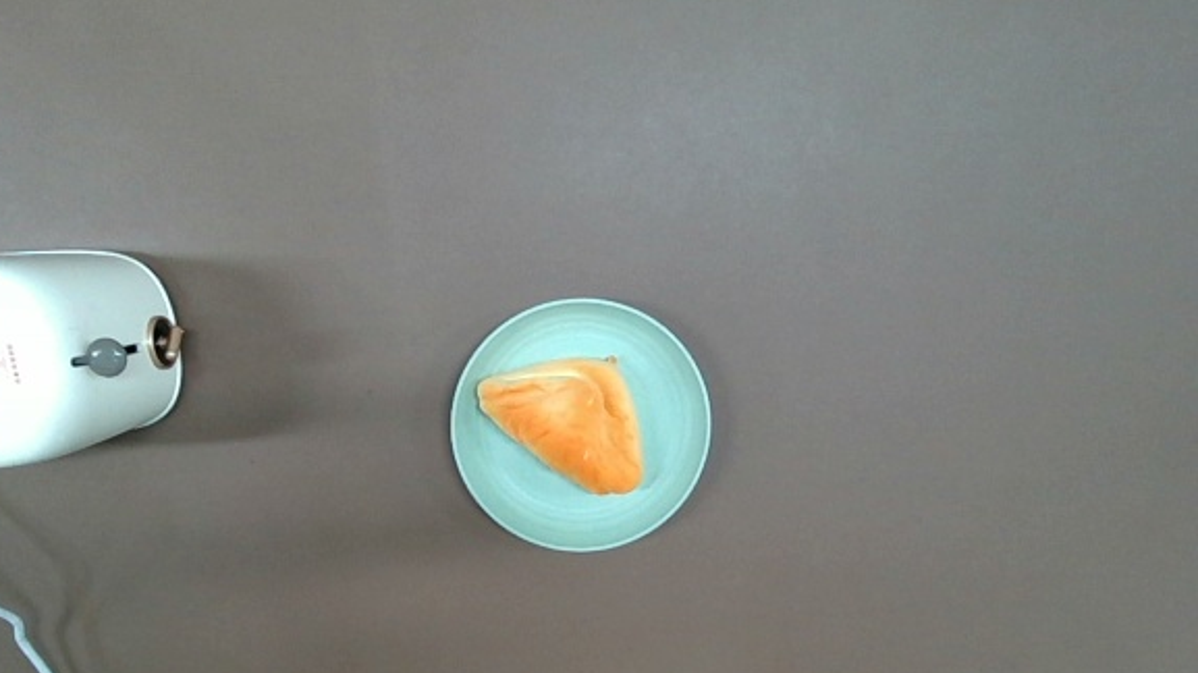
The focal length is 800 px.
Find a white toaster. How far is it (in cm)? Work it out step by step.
Location: (25, 358)
Edge pixels: (16, 254), (29, 462)
Size in the image = √((29 - 16)² + (462 - 254)²) = 208 px
Actual size ≈ 12.9 cm
Distance = focal length × actual size / size in the image = 800 × 12.9 / 208 = 49.6 cm
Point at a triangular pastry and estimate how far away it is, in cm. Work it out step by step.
Location: (569, 420)
Edge pixels: (547, 365), (577, 485)
Size in the image = √((577 - 547)² + (485 - 365)²) = 124 px
Actual size ≈ 9.6 cm
Distance = focal length × actual size / size in the image = 800 × 9.6 / 124 = 61.9 cm
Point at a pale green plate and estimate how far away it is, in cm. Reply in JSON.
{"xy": [669, 493], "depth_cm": 63.4}
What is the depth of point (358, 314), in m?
0.620
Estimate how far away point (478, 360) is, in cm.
61.5
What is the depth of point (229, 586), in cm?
67.8
